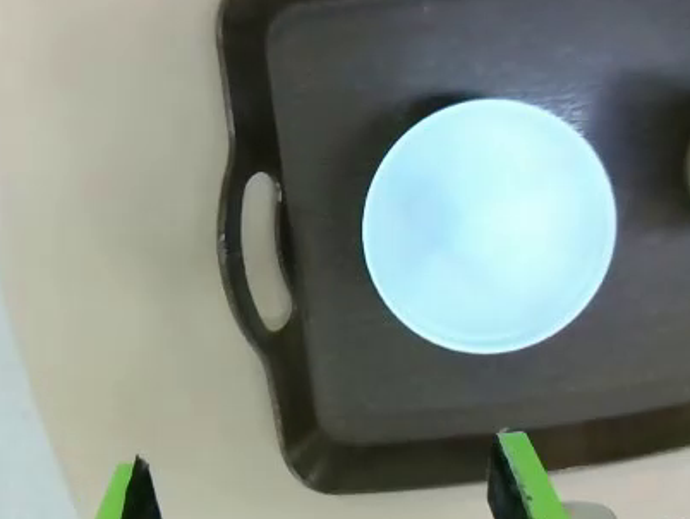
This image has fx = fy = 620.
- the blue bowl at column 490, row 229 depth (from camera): 303 mm.
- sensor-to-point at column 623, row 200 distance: 315 mm.
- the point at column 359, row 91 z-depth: 308 mm.
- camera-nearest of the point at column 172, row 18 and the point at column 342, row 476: The point at column 172, row 18.
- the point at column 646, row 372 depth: 343 mm.
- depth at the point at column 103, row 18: 305 mm.
